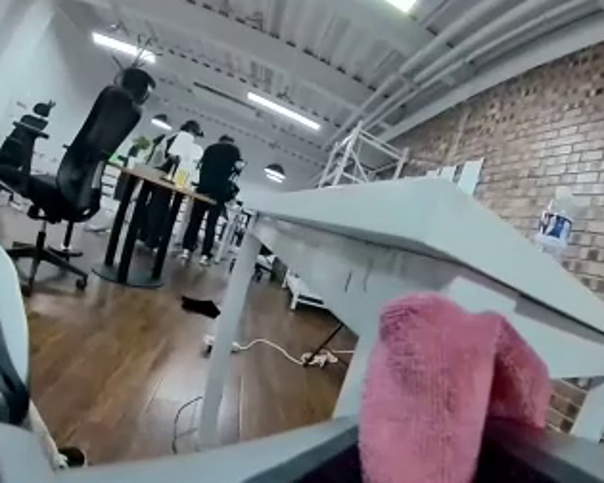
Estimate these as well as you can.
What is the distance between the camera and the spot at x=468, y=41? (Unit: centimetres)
about 177 cm
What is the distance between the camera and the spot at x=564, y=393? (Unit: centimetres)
about 65 cm
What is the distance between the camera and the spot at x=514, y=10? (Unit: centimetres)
about 126 cm
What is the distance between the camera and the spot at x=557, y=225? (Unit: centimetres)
about 37 cm
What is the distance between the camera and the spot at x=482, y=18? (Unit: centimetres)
about 180 cm
